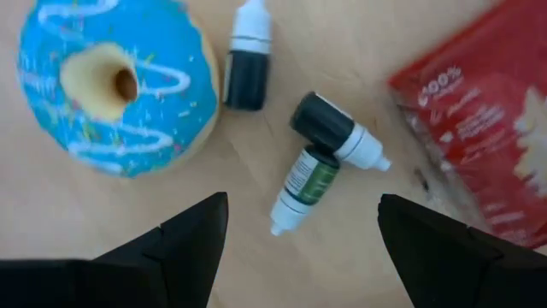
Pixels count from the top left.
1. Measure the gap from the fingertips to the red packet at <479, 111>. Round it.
approximately 0.08 m
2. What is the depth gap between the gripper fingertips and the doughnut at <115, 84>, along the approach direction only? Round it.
approximately 0.03 m
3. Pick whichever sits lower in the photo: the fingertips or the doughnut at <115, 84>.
the fingertips
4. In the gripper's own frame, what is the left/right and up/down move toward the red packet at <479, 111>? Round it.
right by 0.07 m and up by 0.03 m
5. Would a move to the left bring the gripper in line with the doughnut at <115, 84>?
yes
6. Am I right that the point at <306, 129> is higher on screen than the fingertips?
yes
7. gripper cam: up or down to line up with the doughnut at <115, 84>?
up
